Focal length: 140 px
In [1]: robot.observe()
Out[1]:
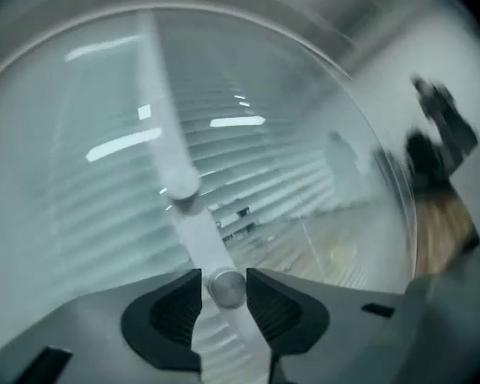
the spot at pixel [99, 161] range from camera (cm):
10.8
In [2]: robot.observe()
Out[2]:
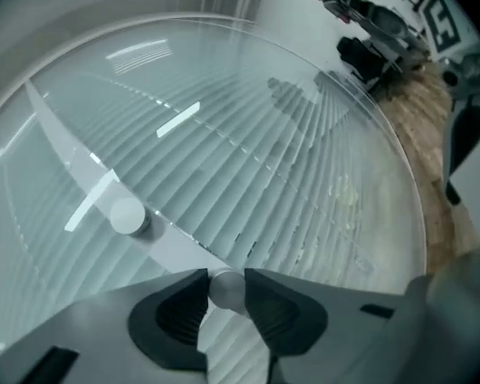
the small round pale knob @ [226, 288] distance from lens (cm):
9.0
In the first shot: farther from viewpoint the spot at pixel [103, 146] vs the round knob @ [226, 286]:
spot at pixel [103, 146]
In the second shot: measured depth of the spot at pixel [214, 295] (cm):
8.7
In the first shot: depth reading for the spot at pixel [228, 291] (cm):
9.1
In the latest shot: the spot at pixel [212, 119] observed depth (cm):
21.7
